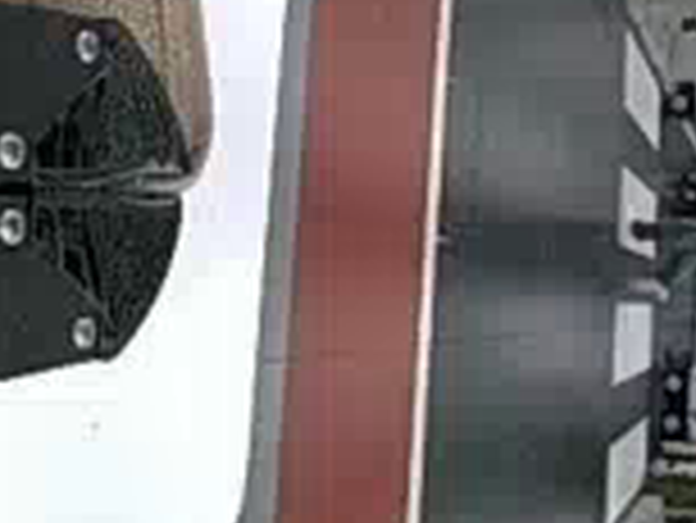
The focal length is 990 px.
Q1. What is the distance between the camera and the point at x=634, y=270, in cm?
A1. Maybe 704.9cm.

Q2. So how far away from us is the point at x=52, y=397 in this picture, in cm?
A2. The camera is 35.1cm from the point at x=52, y=397.

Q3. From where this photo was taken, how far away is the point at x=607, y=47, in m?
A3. Depth: 5.888m.

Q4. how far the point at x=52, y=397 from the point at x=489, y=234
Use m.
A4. I'd say 3.457m.

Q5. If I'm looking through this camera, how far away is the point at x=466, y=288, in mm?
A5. Roughly 3539mm from the viewpoint.

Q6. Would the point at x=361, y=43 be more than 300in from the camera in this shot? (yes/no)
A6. No

